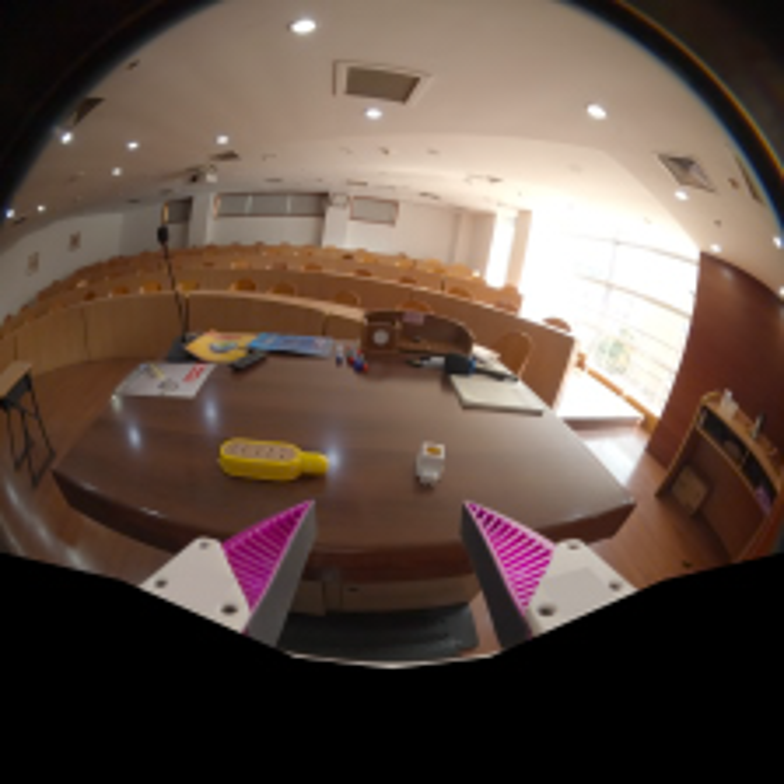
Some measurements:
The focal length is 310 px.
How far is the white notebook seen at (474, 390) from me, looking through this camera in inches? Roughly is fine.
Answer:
34
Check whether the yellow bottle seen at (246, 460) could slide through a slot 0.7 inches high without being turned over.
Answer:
No
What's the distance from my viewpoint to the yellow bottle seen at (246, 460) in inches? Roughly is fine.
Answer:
17
